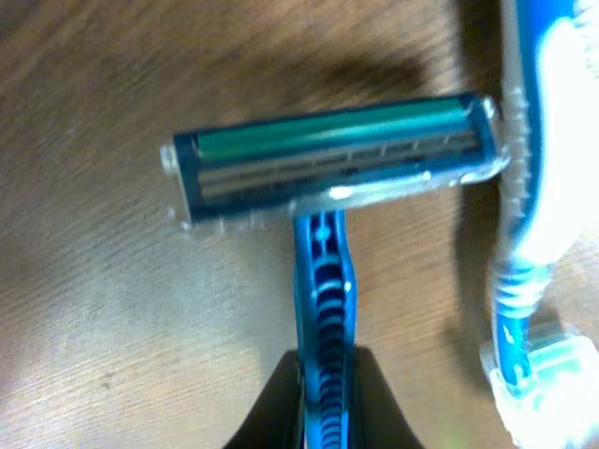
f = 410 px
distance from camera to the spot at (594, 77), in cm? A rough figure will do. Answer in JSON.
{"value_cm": 6}
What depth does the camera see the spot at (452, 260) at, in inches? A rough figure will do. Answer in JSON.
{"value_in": 3}
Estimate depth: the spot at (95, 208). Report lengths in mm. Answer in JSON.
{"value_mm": 80}
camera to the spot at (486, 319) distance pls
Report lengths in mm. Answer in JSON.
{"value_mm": 93}
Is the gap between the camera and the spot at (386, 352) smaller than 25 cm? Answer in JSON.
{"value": true}
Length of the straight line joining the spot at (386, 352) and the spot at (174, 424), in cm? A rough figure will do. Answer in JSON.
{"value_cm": 8}
